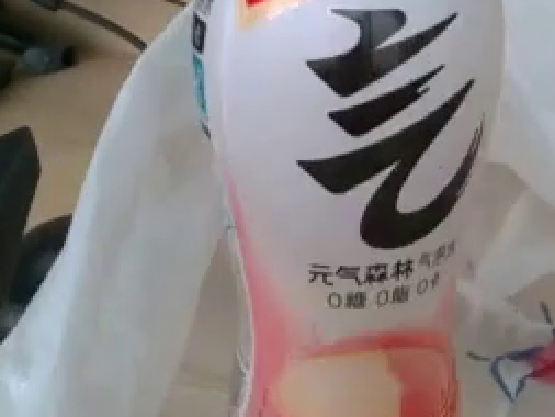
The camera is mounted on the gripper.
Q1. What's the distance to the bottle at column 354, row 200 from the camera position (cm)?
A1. About 14.2 cm

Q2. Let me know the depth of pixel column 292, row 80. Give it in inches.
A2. About 5.1 in

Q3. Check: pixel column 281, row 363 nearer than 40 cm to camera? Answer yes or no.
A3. Yes

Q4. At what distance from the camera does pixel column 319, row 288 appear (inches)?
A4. About 6.2 in

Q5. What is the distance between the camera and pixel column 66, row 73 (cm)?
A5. About 56.8 cm

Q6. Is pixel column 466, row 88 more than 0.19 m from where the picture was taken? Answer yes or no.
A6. No

